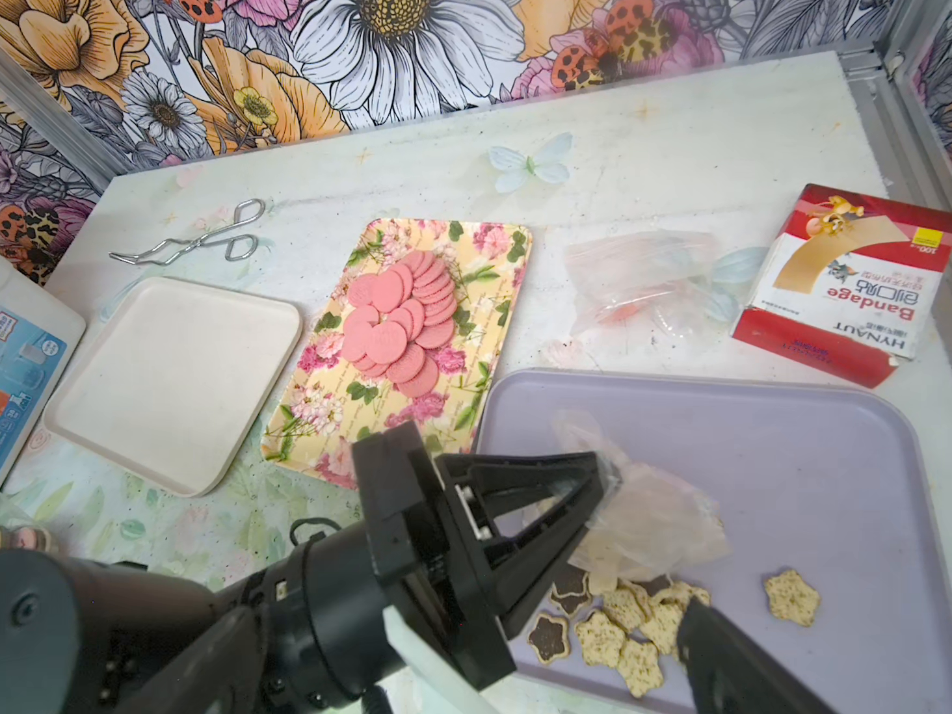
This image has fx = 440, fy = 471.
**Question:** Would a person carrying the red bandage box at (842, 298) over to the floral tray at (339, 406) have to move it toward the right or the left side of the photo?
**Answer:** Left.

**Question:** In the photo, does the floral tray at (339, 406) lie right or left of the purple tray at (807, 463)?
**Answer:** Left.

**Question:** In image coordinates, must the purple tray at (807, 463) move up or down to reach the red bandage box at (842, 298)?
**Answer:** Up.

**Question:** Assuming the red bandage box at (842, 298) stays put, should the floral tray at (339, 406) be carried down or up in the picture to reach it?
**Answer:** Up.

